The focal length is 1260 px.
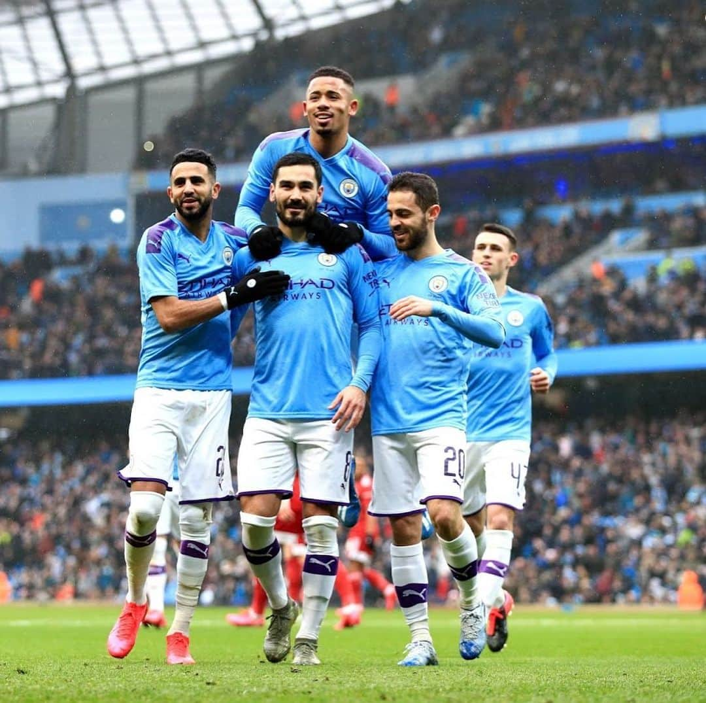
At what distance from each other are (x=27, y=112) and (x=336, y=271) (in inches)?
1568

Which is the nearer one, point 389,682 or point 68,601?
point 389,682

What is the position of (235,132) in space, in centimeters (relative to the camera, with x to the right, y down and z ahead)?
(-360, -668, 3859)

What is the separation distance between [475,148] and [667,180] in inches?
199

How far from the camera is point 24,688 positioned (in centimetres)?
497

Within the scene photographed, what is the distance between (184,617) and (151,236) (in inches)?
78.7

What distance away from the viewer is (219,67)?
42.3 meters

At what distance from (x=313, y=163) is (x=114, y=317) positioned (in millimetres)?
27474

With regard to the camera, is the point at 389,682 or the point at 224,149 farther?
the point at 224,149

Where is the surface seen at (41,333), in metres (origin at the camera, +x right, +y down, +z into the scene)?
(-8.42, -0.49, 34.19)

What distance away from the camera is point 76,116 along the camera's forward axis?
42.7 metres

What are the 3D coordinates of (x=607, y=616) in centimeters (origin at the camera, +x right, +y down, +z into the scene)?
(352, 366, 1750)

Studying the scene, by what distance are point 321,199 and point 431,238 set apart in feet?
2.12

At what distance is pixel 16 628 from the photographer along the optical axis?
42.8 ft

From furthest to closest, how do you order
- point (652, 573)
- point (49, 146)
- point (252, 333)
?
point (49, 146)
point (252, 333)
point (652, 573)

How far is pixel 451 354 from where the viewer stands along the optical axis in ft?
22.3

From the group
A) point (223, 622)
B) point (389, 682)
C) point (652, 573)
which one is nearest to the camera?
point (389, 682)

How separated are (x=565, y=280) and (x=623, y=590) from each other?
9.94 metres

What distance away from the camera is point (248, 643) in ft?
30.8

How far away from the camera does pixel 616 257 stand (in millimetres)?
30141

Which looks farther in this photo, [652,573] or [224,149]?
[224,149]

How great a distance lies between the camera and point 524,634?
11.7 metres

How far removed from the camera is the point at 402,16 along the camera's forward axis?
39531 millimetres
